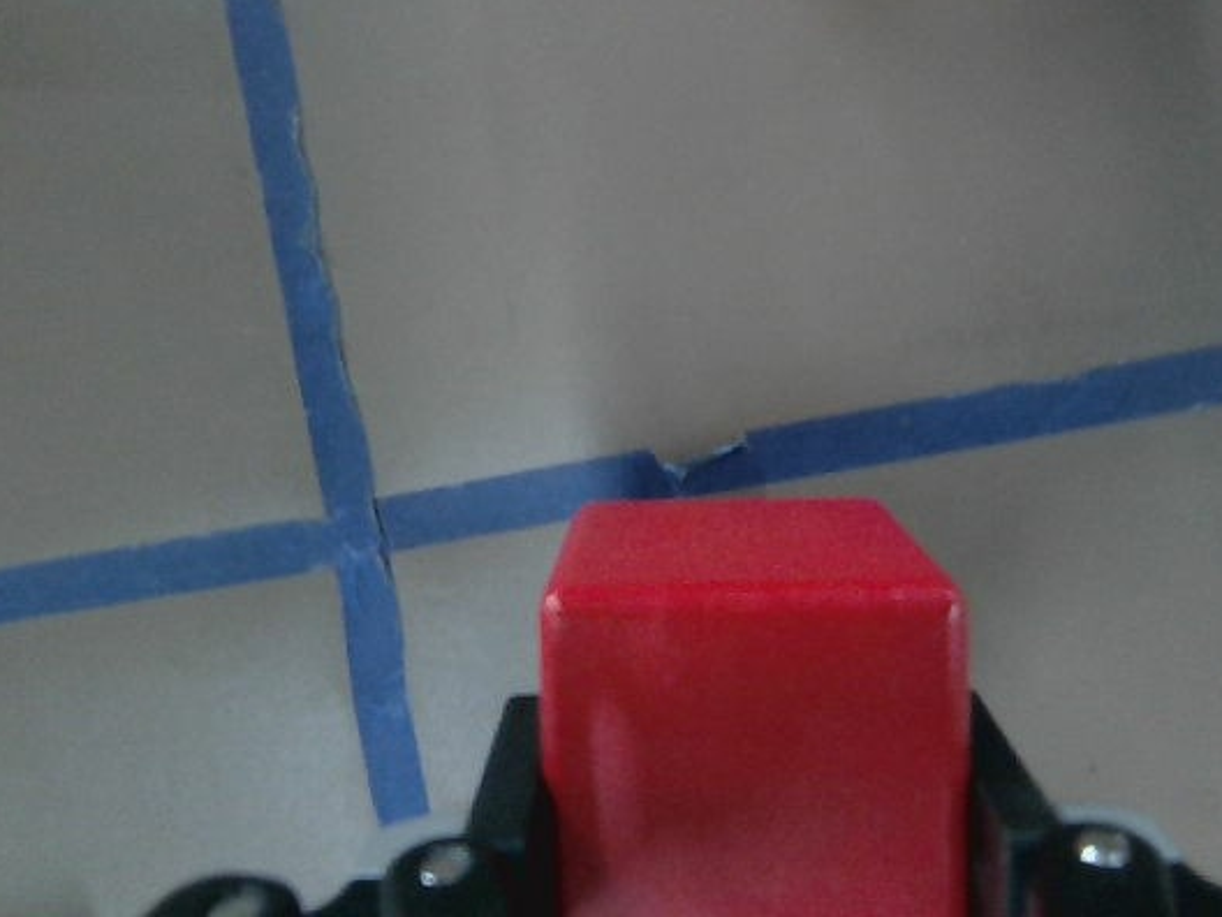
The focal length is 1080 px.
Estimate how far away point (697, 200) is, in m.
0.183
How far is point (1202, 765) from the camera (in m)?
0.185
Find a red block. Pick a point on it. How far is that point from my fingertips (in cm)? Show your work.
Where the fingertips would meet: at (738, 749), depth: about 16.0 cm
Red block: at (755, 675), depth: about 12.9 cm
Forward = object depth - fingertip depth = 12.9 - 16.0 = -3.1 cm
Right of the fingertips: about 0.0 cm
Down from the fingertips: about -2.0 cm
Distance = sqrt(forward^2 + right^2 + down^2) = sqrt((-3.1)^2 + 0.0^2 + (-2.0)^2) = 3.7 cm
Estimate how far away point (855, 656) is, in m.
0.128
